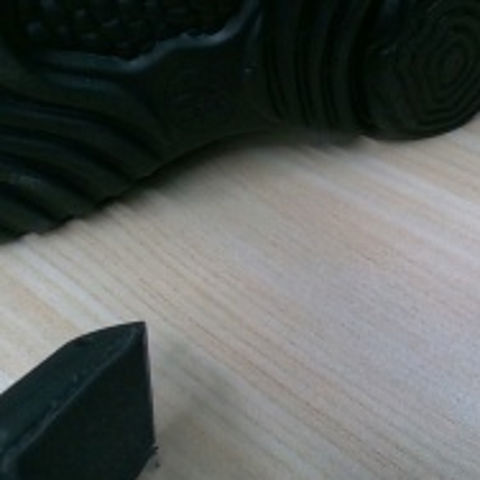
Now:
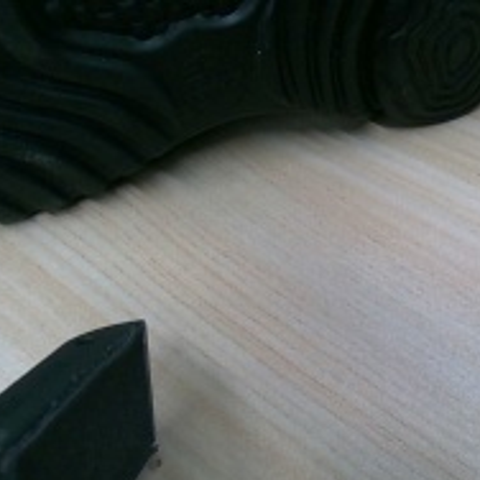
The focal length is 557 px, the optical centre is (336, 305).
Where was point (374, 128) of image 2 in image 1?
[366, 143]
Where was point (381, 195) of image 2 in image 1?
[374, 211]
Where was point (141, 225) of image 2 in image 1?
[131, 245]
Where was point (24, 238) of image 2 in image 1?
[11, 260]
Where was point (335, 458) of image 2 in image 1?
out of view
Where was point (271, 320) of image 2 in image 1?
[263, 342]
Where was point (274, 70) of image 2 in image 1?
[263, 87]
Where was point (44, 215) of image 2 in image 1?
[32, 236]
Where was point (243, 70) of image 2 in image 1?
[232, 88]
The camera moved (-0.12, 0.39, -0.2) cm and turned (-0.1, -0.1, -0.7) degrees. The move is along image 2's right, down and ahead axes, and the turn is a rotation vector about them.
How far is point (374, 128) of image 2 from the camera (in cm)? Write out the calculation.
Same point in image 1: (366, 143)
Lens distortion: small
With the camera's turn undone = (366, 143) rotated by (0.1, 0.1, 0.7) degrees = (369, 142)
Parallax in y = 142 − 128 = 14 px
Pixels from centre = 142 − 305 = -163 px
Depth = (focal length × move down − pixels from centre × move ahead) ÷ parallax = (557 × 0.39 − (-163) × (-0.2)) ÷ 14 = (217.23 − 32.6) ÷ 14 = 184.63 ÷ 14 = 13.2 cm
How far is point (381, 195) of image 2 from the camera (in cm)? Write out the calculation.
Same point in image 1: (374, 211)
Lens distortion: small
With the camera's turn undone = (374, 211) rotated by (0.1, 0.1, 0.7) degrees = (376, 210)
Parallax in y = 210 − 195 = 15 px
Pixels from centre = 210 − 305 = -95 px
Depth = (focal length × move down − pixels from centre × move ahead) ÷ parallax = (557 × 0.39 − (-95) × (-0.2)) ÷ 15 = (217.23 − 19) ÷ 15 = 198.23 ÷ 15 = 13.2 cm
